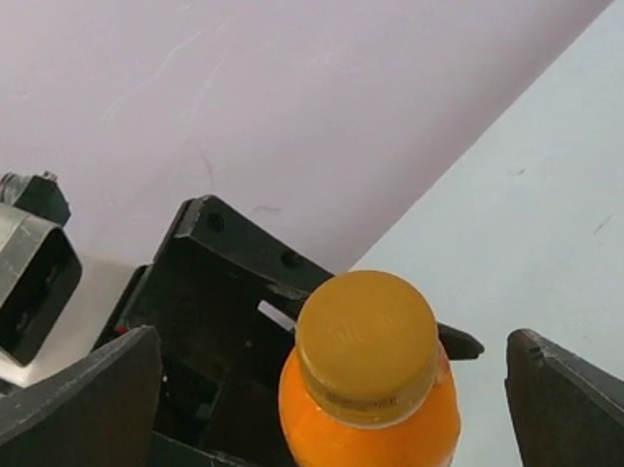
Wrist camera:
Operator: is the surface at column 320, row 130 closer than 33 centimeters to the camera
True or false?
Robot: false
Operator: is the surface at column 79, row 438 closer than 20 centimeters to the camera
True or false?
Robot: true
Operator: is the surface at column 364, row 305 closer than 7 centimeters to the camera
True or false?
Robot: false
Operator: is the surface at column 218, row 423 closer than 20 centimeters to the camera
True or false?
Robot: false
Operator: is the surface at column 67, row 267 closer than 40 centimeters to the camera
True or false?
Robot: true
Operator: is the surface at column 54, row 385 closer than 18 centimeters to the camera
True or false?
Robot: true
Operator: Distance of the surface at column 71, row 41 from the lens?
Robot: 67.0 centimeters
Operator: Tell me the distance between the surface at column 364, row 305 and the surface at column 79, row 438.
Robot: 9.2 centimeters
